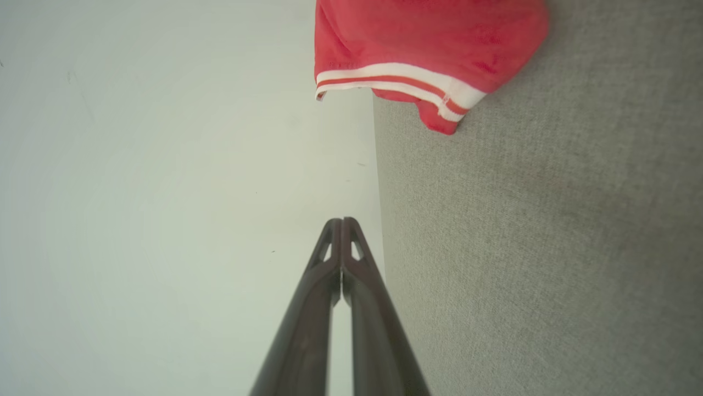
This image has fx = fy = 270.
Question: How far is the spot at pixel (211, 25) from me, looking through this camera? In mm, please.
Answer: About 373 millimetres

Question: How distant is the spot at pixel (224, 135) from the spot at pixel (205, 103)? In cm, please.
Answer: About 5.4 centimetres

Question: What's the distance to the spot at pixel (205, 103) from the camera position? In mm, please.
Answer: About 411 millimetres

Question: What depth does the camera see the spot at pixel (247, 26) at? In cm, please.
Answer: About 37.6 centimetres

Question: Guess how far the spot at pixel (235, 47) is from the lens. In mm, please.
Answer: About 386 millimetres

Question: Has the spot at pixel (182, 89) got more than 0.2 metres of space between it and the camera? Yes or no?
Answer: Yes

